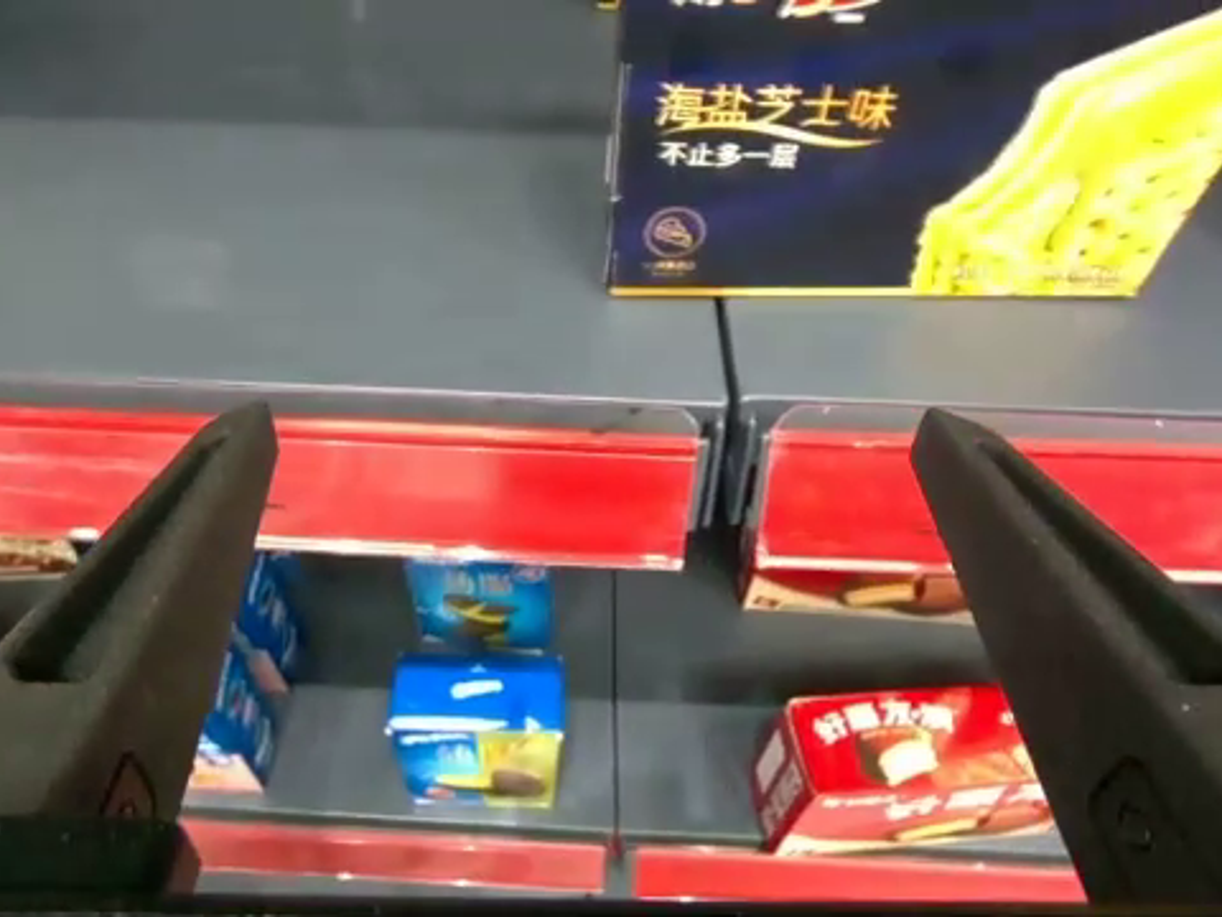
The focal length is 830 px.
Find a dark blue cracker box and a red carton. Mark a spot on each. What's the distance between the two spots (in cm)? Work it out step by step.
Dark blue cracker box: at (479, 704), depth ≈ 45.2 cm
Red carton: at (892, 767), depth ≈ 45.2 cm
Offset across the image ≈ 22.8 cm
Depth offset = 45.2 − 45.2 = 0.0 cm
Straight-line distance = √(offset across the image² + depth offset²) = √(22.8² + 0.0²) = 22.8 cm
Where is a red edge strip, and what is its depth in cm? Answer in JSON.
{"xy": [434, 857], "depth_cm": 53.6}
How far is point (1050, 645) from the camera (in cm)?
9.1
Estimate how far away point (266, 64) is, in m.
0.340
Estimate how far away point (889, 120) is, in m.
0.207
